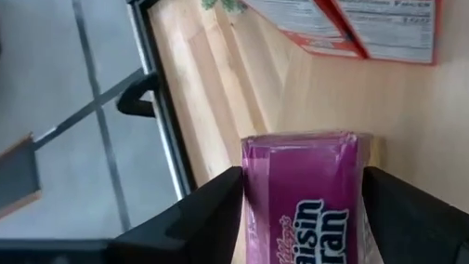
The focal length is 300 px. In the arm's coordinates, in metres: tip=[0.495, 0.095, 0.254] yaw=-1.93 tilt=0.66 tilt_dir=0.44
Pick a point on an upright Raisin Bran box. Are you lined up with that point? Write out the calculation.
Upright Raisin Bran box: pixel (306, 215)
Where the gripper would land, going straight down: (307, 181)
Gap right in the image ≈ 0.006 m
Gap up in the image ≈ -0.008 m
Image right, in the arm's axes = (cos(yaw), sin(yaw)) = (cos(-1.93), sin(-1.93)) = (-0.352, -0.936)
Image up, in the arm's axes = (-sin(yaw), cos(yaw)) = (0.936, -0.352)
Move = gap right × image right + gap up × image up = 0.006 × (-0.352, -0.936) + (-0.008) × (0.936, -0.352) = (-0.010, -0.003) m
New position = tip + move = (0.495, 0.095) + (-0.010, -0.003) = (0.485, 0.092) m
Distance to move = √((-0.010)² + (-0.003)²) = 0.010 m
Lined up (within 0.02 m)? 0.010 < 0.02, so yes
